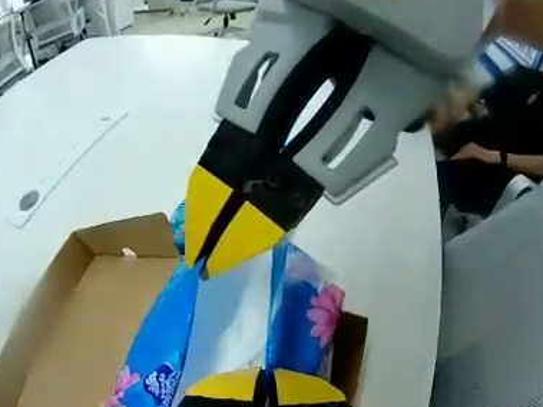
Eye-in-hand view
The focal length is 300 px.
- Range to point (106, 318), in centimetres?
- Its depth is about 21.3 cm.
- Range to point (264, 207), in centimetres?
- Its depth is about 11.5 cm.
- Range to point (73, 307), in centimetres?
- Its depth is about 25.0 cm.
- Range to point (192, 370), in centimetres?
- Its depth is about 11.5 cm.
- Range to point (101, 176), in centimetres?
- Its depth is about 40.0 cm.
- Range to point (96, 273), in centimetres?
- Its depth is about 27.2 cm.
